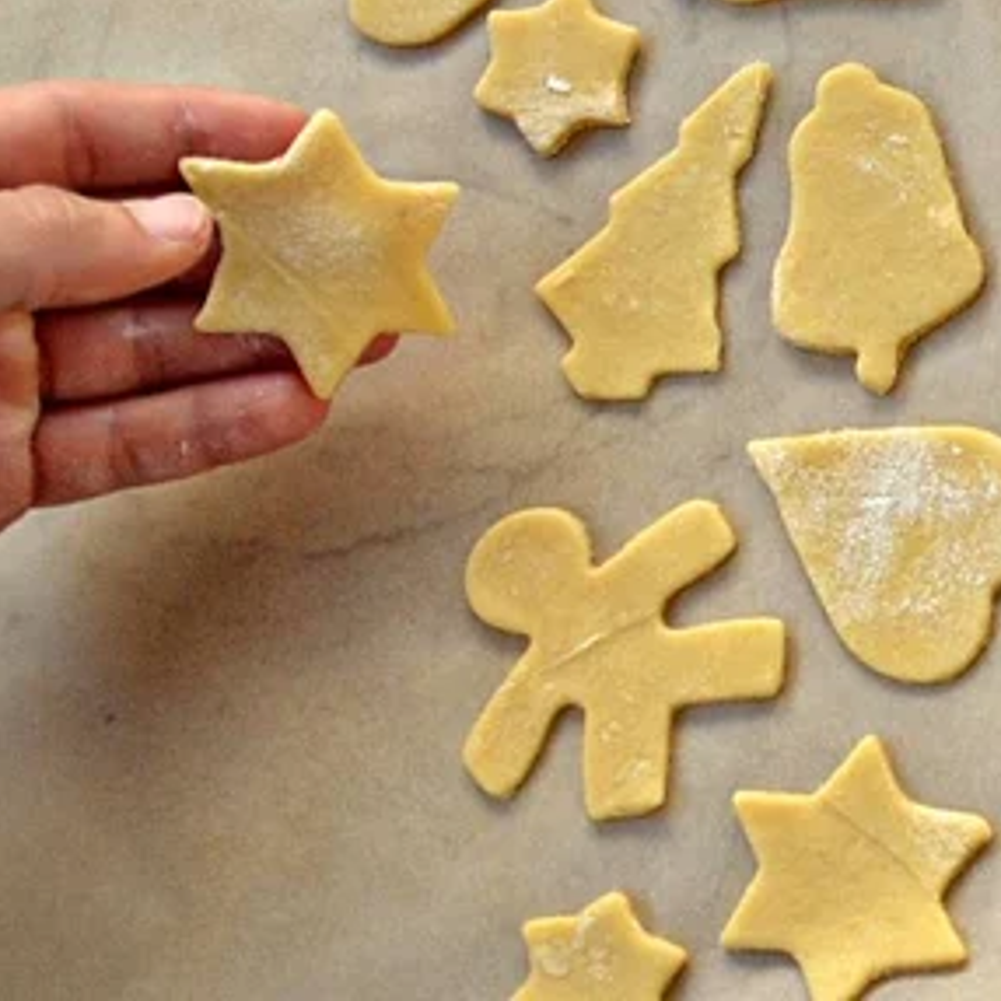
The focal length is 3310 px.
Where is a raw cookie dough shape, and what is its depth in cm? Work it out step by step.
Location: (663, 257)
Endpoints: (589, 397), (757, 64)
Span in the image = sqrt((757 - 589)^2 + (397 - 64)^2) = 373 px
Physical span: about 7.0 cm
Distance from the camera = focal length * physical span / span in the image = 3310 * 7.0 / 373 = 62.1 cm
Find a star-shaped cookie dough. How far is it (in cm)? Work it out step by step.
Location: (323, 250)
Endpoints: (183, 162), (449, 334)
Span in the image = sqrt((449 - 183)^2 + (334 - 162)^2) = 317 px
Physical span: about 5.7 cm
Distance from the camera = focal length * physical span / span in the image = 3310 * 5.7 / 317 = 59.5 cm
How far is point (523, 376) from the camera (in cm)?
62.4
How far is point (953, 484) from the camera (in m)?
0.602
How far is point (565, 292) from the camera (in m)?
0.622
